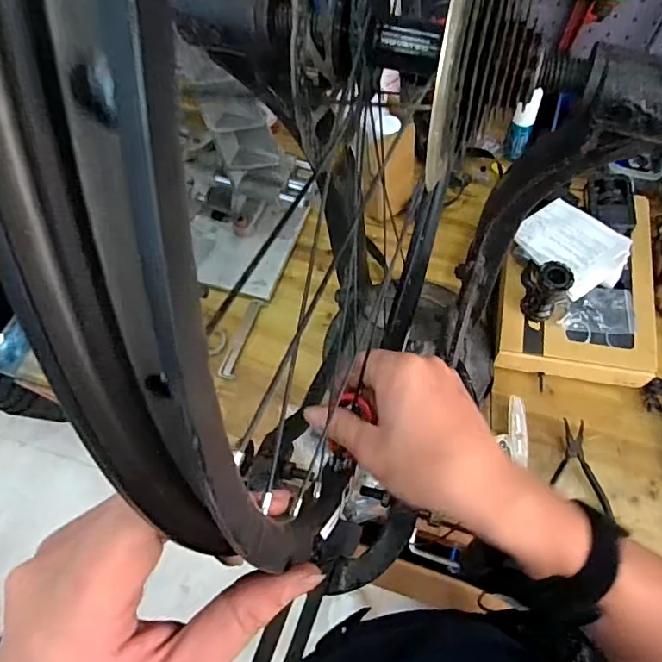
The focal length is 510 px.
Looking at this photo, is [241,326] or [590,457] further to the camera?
[241,326]

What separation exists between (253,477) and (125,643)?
0.186 m

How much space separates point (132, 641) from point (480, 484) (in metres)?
0.170

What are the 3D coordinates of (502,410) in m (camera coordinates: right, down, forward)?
(0.253, 0.117, 0.705)

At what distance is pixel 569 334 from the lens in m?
0.701

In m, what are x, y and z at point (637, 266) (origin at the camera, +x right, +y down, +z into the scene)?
(0.468, -0.097, 0.711)

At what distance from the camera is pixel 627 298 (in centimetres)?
68.3

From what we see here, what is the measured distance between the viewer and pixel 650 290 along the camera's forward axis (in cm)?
69.3

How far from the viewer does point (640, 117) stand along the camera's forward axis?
257 mm

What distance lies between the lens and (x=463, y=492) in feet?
0.848

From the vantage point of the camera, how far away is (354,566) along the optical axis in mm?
323

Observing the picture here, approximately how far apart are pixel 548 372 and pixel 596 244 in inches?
7.69

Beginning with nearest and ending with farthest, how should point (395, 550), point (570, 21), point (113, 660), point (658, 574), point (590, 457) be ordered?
1. point (113, 660)
2. point (658, 574)
3. point (395, 550)
4. point (590, 457)
5. point (570, 21)

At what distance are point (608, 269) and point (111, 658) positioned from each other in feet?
2.332

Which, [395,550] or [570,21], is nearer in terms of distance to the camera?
[395,550]

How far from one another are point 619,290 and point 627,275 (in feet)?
0.128

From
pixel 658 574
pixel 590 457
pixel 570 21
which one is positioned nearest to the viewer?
pixel 658 574

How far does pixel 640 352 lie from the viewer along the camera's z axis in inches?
25.90

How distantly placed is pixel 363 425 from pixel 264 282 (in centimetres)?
55.4

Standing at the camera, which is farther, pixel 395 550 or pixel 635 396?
pixel 635 396

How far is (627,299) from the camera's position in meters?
0.681

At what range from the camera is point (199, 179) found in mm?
831

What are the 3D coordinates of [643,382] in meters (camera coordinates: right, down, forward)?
(0.449, 0.074, 0.662)
